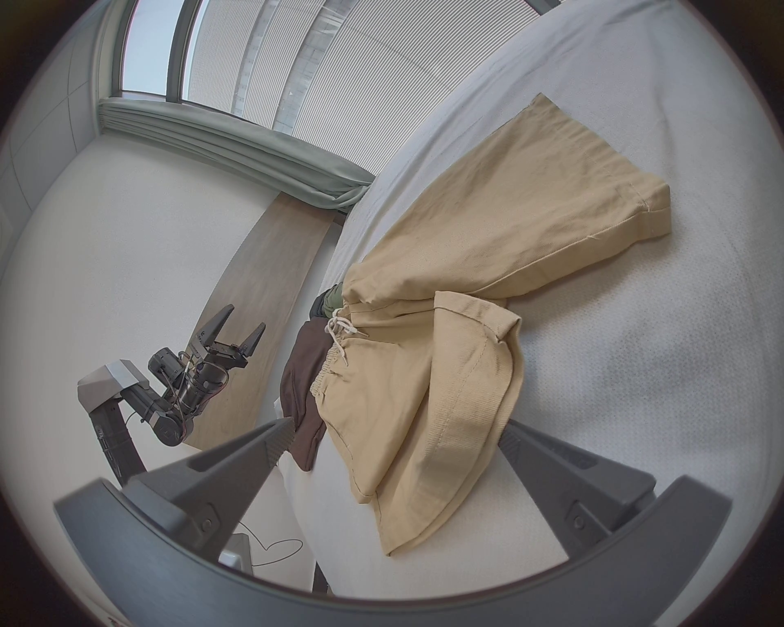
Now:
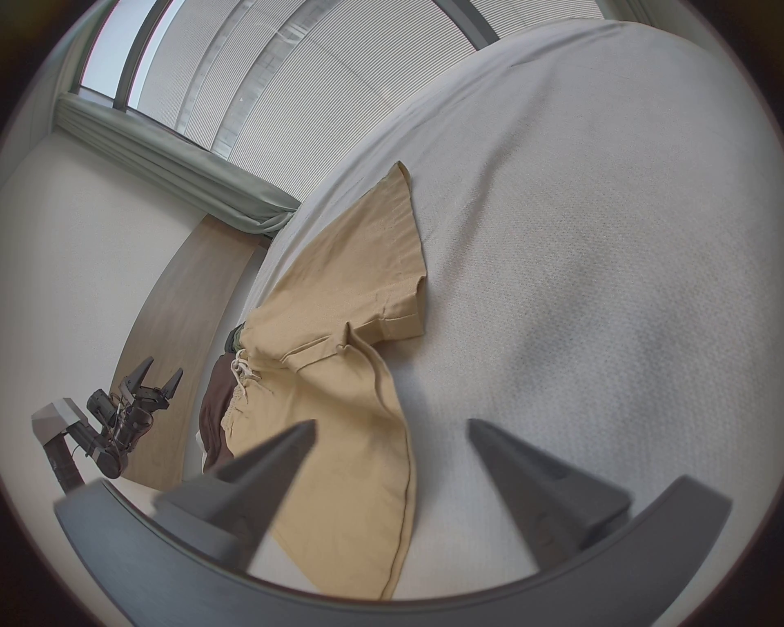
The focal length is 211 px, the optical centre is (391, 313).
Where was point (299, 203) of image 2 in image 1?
[374, 177]
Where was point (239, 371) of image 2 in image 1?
[336, 330]
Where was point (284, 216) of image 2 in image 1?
[359, 190]
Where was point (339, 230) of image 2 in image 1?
[482, 159]
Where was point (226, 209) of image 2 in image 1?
[300, 185]
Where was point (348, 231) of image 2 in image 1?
[494, 158]
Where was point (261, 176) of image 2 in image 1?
[332, 152]
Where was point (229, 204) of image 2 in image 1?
[303, 180]
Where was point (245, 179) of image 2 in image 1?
[317, 155]
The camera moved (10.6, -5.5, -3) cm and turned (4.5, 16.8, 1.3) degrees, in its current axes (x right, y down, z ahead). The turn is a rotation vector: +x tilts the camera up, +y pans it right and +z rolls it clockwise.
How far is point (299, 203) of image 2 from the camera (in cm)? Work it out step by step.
Match in image 1: (374, 177)
Lens distortion: too large to triangulate
Estimated depth ≈ 114.2 cm
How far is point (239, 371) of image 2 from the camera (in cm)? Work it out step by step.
Match in image 1: (336, 330)
Lens distortion: too large to triangulate
Estimated depth ≈ 39.0 cm
